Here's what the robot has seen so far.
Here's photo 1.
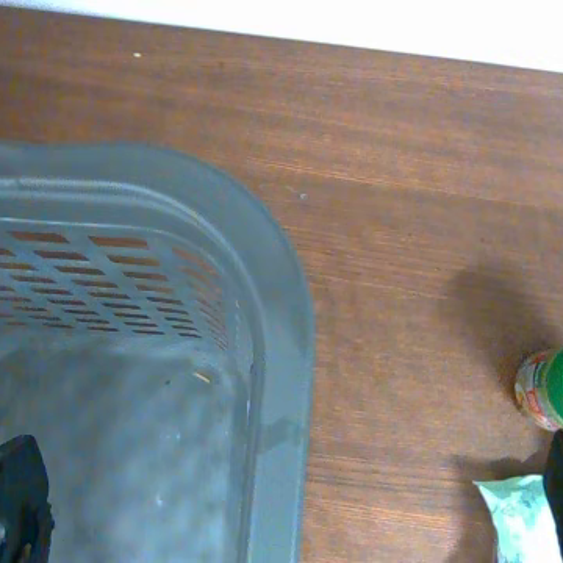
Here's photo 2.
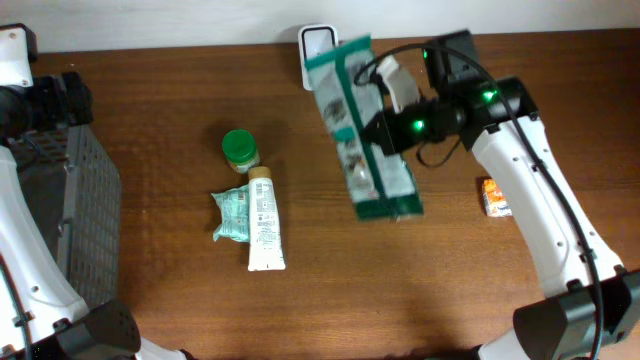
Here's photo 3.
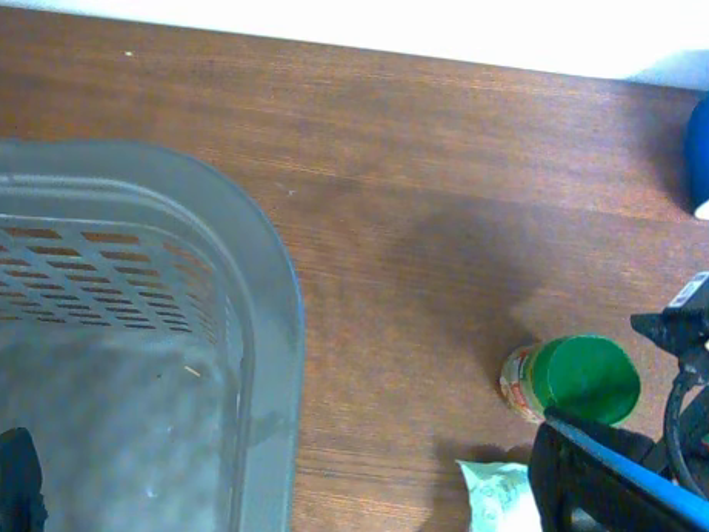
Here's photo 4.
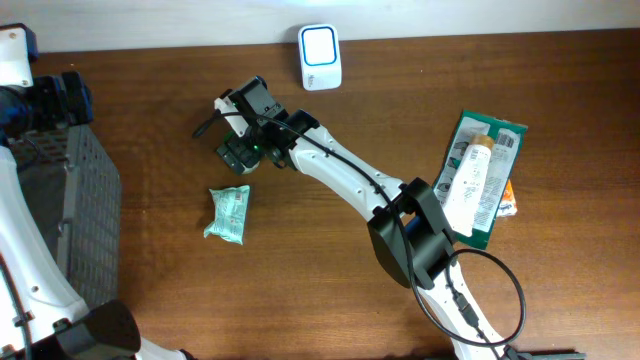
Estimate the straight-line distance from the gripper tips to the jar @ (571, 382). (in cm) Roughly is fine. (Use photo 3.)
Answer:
The Euclidean distance from the gripper fingertips to the jar @ (571, 382) is 33 cm.
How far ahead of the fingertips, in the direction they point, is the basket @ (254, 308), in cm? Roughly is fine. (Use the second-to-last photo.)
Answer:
The remaining forward travel before the fingers are even with the basket @ (254, 308) is 7 cm.
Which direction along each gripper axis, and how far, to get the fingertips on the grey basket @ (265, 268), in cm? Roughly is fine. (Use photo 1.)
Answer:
The move that takes the tool tip to the grey basket @ (265, 268), in its own frame, is 1 cm left, 0 cm up and 9 cm forward.
